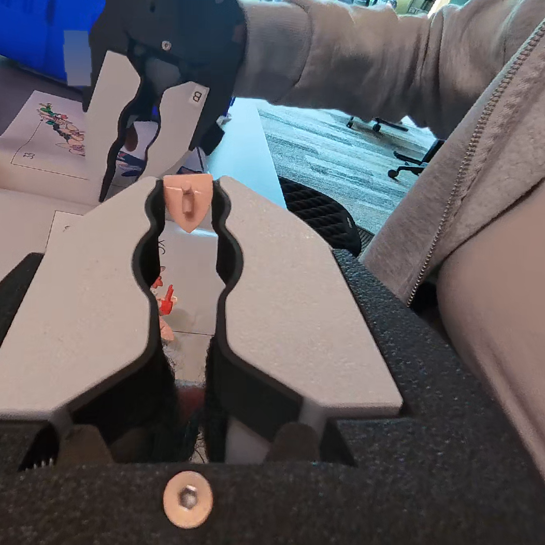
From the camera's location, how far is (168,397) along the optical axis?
0.18 metres

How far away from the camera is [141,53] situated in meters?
0.23

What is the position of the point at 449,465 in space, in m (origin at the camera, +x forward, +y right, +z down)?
(0.067, 0.022, 0.025)

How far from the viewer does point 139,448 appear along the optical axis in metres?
0.16

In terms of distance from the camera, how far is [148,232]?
0.317 feet

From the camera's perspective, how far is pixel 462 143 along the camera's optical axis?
0.950ft

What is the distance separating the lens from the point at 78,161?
284 mm

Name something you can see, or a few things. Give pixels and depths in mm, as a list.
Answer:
- blue bin [25, 14]: 334 mm

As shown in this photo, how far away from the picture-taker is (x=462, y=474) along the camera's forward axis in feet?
0.22

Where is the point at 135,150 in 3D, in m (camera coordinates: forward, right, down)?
(0.342, -0.122, -0.110)

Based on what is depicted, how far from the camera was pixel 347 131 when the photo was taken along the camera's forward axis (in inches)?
133.68
